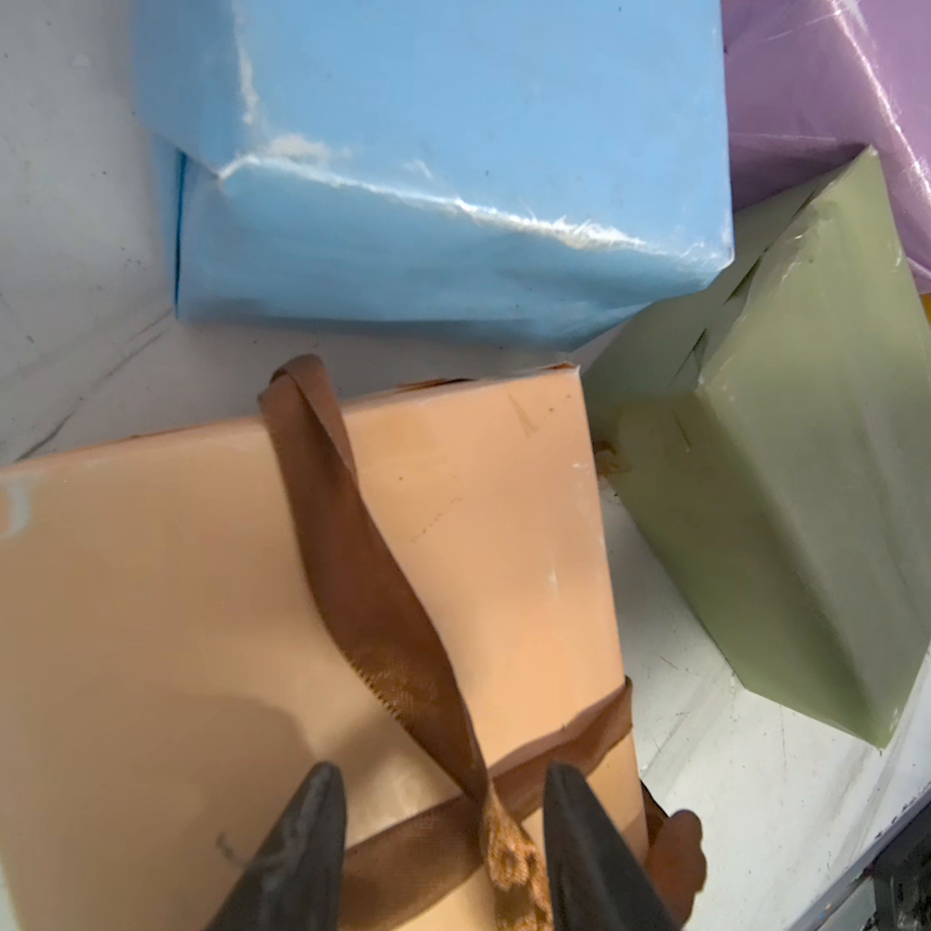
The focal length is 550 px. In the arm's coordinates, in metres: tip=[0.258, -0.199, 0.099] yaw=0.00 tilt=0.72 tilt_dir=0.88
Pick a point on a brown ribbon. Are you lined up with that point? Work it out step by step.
Brown ribbon: at (386, 626)
Going straight down, the gripper lands at: (413, 758)
Gap right in the image ~ -0.009 m
Gap up in the image ~ 0.026 m
Image right, in the arm's axes = (cos(yaw), sin(yaw)) = (cos(0.00), sin(0.00)) = (1.000, 0.000)
Image up, in the arm's axes = (-sin(yaw), cos(yaw)) = (0.000, 1.000)
Move = gap right * image right + gap up * image up = -0.009 * (1.000, 0.000) + 0.026 * (0.000, 1.000) = (-0.009, 0.026) m
New position = tip + move = (0.258, -0.199) + (-0.009, 0.026) = (0.249, -0.173) m
Distance to move = sqrt((-0.009)**2 + 0.026**2) = 0.028 m
Lined up (within 0.02 m)? 0.028 >= 0.02, so no
